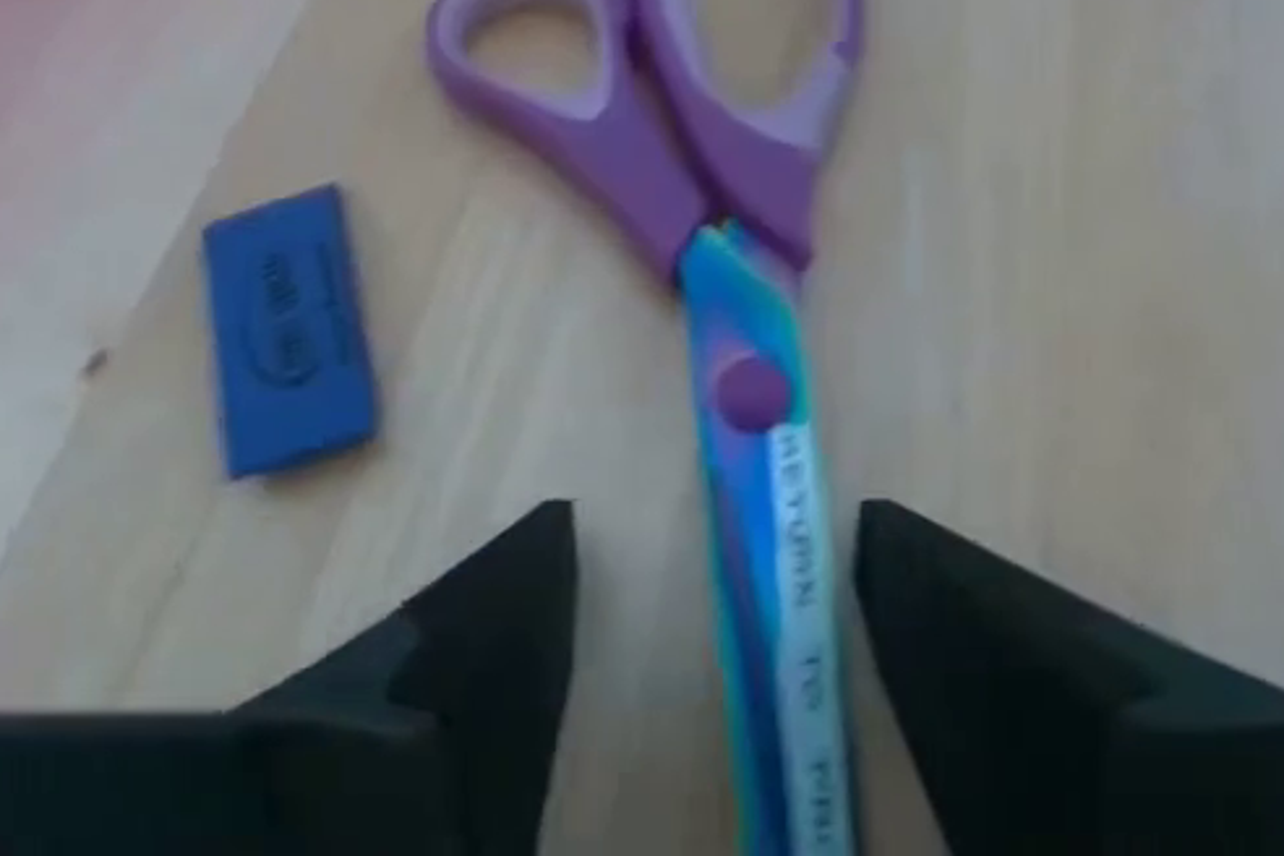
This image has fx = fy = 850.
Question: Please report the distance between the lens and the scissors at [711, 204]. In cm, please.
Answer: Depth: 12.6 cm.

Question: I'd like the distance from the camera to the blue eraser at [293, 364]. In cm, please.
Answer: It's roughly 12.1 cm from the lens.

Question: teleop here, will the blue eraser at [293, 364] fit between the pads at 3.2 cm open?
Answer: Yes

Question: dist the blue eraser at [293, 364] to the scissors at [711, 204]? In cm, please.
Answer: Looks like 6.5 cm.

